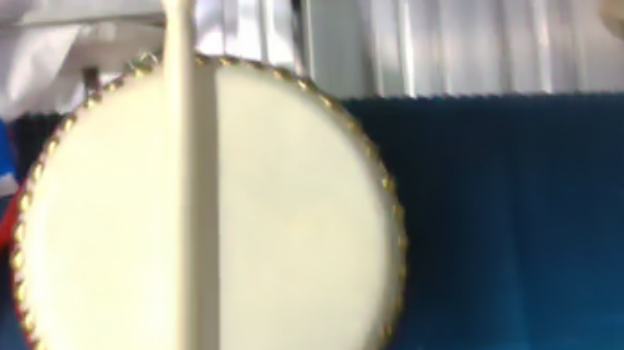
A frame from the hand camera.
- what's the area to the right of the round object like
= It's a plain dark blue surface, with shiny silvery ridged material above it.
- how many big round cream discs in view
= just one
- Depth estimate for the point at [228, 51], please. I need it in mm. Leave out the unit.
= 461
- quick q: the point at [397, 26] under 900 millimeters from the cam? Yes or no?
= yes
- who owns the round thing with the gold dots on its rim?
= Can't tell who owns it from a photo.
- what depth is the point at [388, 208] at
I need it in mm. Leave out the unit.
= 343
- How far is the stick at [179, 202] from where the picture was taken? I need it in mm. Leave out the unit.
= 325
